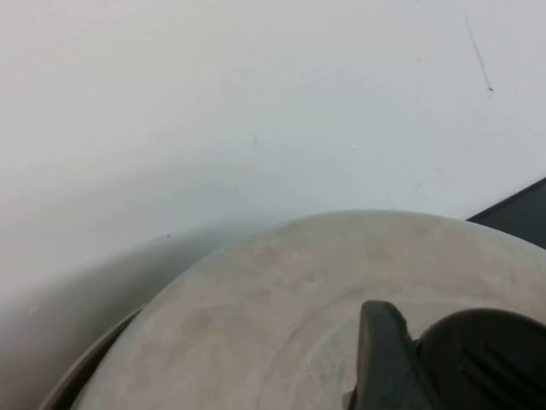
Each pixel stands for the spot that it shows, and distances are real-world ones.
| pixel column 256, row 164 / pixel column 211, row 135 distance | 23 millimetres |
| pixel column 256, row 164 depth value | 208 millimetres |
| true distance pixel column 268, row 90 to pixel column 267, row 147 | 22 millimetres |
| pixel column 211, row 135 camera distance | 195 millimetres |
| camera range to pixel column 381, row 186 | 245 millimetres |
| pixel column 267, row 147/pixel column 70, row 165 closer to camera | Pixel column 70, row 165 |
